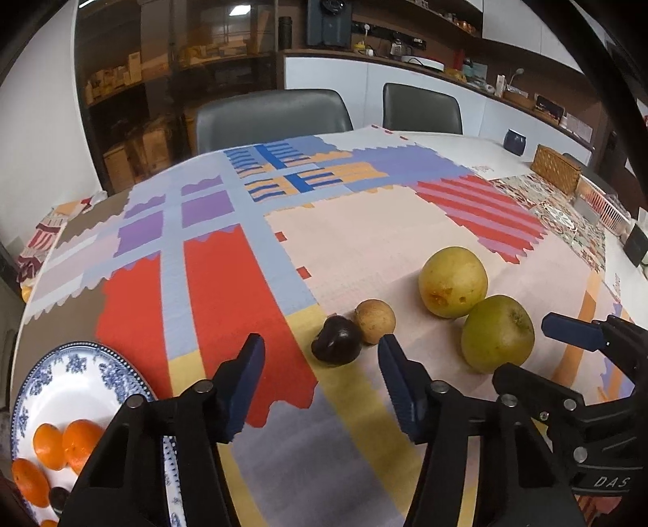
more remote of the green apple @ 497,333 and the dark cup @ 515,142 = dark cup
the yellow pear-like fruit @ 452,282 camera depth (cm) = 13.6
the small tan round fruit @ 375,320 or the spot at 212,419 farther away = small tan round fruit @ 375,320
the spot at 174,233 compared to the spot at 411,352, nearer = spot at 411,352
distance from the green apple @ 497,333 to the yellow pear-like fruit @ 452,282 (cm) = 4.2
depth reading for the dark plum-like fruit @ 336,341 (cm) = 12.8
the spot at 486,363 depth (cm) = 11.2
